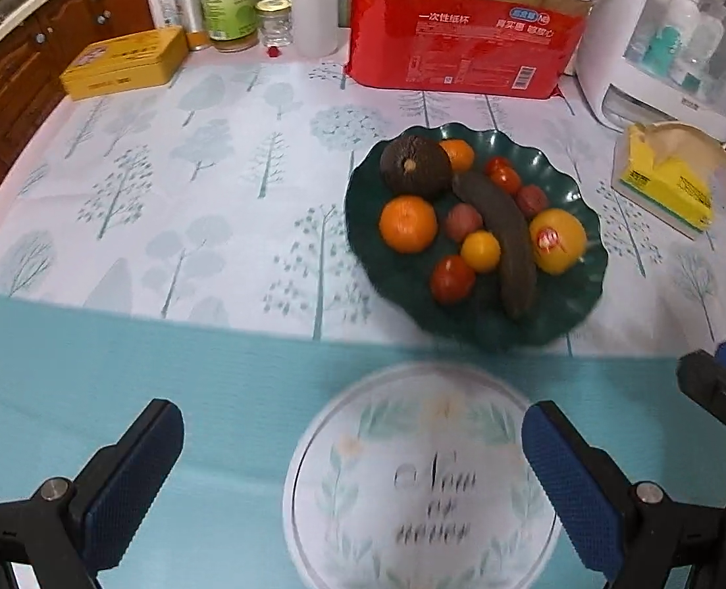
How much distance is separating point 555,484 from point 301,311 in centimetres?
24.5

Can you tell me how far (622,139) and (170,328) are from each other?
1.782ft

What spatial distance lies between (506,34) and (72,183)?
1.713 ft

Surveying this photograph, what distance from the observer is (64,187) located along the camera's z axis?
36.1cm

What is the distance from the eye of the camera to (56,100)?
1.079 metres

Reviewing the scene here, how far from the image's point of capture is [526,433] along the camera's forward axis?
0.352ft

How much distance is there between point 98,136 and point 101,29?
147.1 centimetres

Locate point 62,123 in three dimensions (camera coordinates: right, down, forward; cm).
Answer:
(-42.2, -24.2, 41.8)

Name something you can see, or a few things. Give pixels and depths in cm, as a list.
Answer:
- green plate (581,305): 30.1 cm
- tablecloth (193,213): 34.8 cm

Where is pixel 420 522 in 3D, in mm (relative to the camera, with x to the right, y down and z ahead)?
(40, 154, 242)

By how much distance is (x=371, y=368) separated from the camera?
0.957 ft

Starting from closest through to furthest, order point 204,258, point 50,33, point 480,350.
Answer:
1. point 480,350
2. point 204,258
3. point 50,33

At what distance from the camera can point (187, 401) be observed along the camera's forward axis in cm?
27.0

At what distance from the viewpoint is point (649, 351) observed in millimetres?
307

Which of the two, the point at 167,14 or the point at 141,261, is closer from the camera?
the point at 141,261

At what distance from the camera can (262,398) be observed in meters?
0.277

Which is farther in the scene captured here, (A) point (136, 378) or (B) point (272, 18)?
(B) point (272, 18)

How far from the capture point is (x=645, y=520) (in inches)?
2.20
